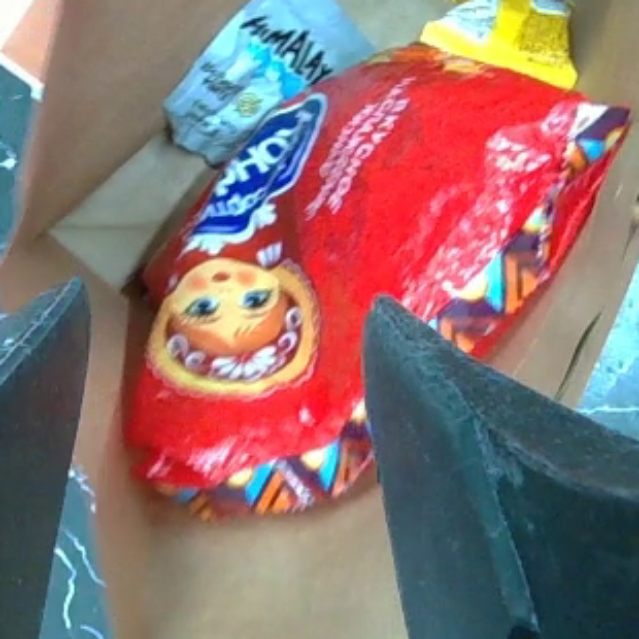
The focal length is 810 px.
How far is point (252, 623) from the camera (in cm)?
22.2
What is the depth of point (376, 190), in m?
0.278
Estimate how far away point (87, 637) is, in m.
0.462
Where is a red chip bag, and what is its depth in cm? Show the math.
Position in the image: (431, 180)
Edges: (171, 495), (507, 70)
Span in pixels = √((507 - 171)² + (495 - 70)²) = 542 px
Real span ≈ 17.8 cm
Distance from the camera = focal length · real span / span in pixels = 810 · 17.8 / 542 = 26.6 cm
